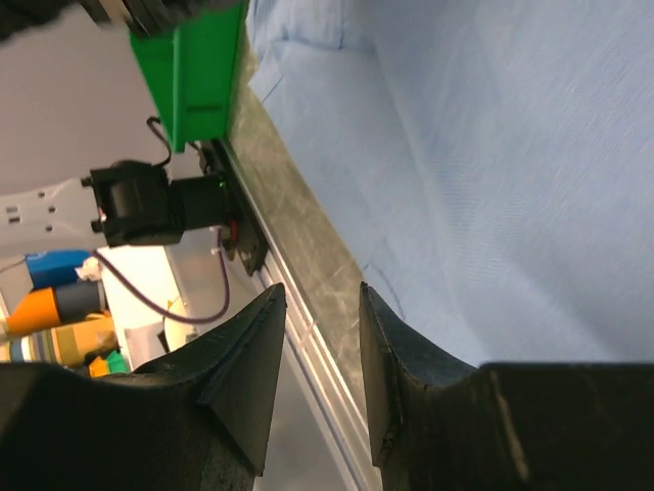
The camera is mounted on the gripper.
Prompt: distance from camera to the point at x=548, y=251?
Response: Depth: 0.171 m.

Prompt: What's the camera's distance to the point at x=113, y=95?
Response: About 0.637 m.

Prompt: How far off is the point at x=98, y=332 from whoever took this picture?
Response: Maybe 2.466 m.

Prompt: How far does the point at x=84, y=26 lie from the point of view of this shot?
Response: About 0.541 m.

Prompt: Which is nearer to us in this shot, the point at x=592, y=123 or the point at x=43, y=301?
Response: The point at x=592, y=123 is closer to the camera.

